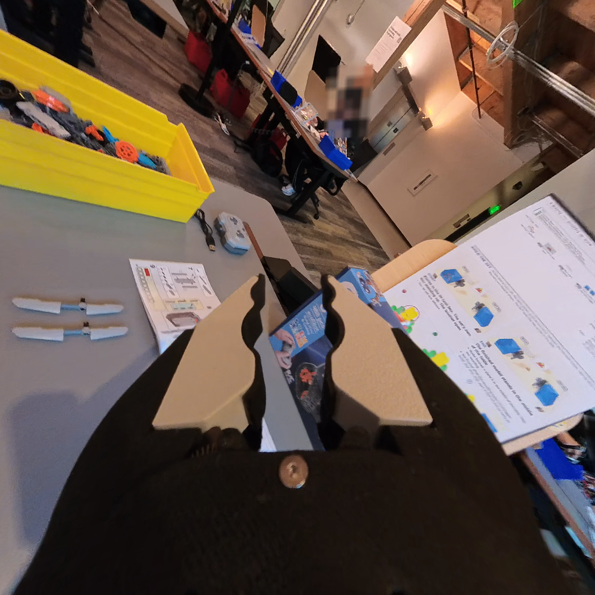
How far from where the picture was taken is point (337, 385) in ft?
0.24

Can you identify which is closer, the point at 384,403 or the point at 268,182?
the point at 384,403

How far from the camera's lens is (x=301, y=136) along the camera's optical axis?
2190mm

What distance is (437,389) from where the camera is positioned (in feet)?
0.23

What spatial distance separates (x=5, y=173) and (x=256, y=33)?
357.3 centimetres

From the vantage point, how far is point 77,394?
268 millimetres

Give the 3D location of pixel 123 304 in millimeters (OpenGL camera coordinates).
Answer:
(-245, -10, -352)

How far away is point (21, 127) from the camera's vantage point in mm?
285

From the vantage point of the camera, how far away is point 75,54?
1116 mm

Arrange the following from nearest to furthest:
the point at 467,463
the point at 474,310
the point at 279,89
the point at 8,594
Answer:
the point at 467,463, the point at 8,594, the point at 474,310, the point at 279,89

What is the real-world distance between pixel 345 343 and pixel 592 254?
0.58 m

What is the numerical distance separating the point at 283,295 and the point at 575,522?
5.575ft

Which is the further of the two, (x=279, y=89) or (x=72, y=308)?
(x=279, y=89)

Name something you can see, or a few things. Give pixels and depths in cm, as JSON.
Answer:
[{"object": "kit box", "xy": [301, 335], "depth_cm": 43.7}]

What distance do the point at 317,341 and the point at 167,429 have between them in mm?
358

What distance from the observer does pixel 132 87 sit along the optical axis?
2.09m

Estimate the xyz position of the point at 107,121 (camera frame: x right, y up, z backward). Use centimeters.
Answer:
(-36.1, 33.5, -47.5)

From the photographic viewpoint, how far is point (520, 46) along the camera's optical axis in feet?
11.04
